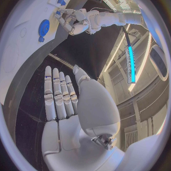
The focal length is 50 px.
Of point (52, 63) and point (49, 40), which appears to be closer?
point (49, 40)

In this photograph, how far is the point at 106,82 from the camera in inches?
80.85

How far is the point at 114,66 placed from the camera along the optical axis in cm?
265.6

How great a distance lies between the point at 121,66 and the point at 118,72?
315mm

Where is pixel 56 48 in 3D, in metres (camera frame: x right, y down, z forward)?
(-0.541, -0.564, 0.701)

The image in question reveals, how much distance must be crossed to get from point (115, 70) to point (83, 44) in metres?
2.59

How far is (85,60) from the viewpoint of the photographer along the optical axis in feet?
3.23

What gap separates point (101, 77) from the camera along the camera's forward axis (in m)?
1.91

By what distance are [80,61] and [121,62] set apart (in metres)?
2.81

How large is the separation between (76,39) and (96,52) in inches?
17.90

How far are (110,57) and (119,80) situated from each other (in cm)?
123.8

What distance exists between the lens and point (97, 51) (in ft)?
2.92

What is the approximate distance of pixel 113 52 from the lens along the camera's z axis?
8.314 ft

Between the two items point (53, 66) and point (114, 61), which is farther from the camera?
point (114, 61)

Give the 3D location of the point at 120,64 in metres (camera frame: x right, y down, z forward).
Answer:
(2.020, -0.946, 2.291)

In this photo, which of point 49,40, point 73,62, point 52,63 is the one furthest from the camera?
point 73,62

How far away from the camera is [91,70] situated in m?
1.16

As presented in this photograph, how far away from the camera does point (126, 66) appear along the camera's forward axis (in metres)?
2.06

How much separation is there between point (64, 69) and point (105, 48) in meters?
0.89

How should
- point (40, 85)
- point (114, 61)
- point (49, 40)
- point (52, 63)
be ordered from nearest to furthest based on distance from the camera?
point (49, 40), point (40, 85), point (52, 63), point (114, 61)

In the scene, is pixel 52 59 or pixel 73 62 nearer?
pixel 52 59

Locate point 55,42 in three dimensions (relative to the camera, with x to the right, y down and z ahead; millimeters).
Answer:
(-234, -275, 280)

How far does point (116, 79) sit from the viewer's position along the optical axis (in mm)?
2501
